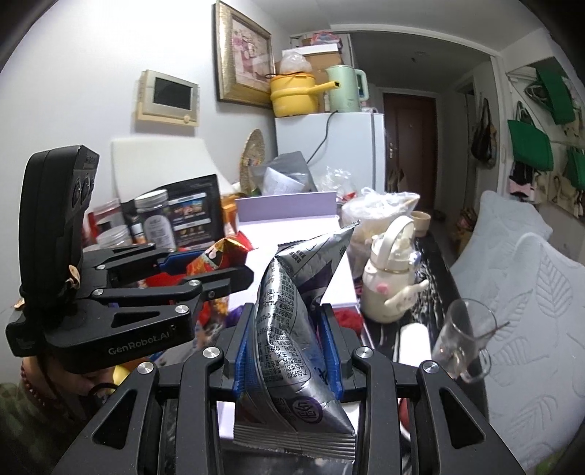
Q: Camera-to-spot at pixel x=277, y=302 range? A rough figure will do.
A: roughly 3 inches
Q: Given 50 inches, is the spot at pixel x=280, y=63 nearer the camera than that?
A: yes
Q: How much distance separates the camera from the spot at pixel x=256, y=190? A rough figure will do.
A: roughly 28 inches
Q: How much farther into the scene does the spot at pixel x=244, y=118 lie than the silver snack bag at x=293, y=325? A rough figure will do.
A: roughly 30 inches
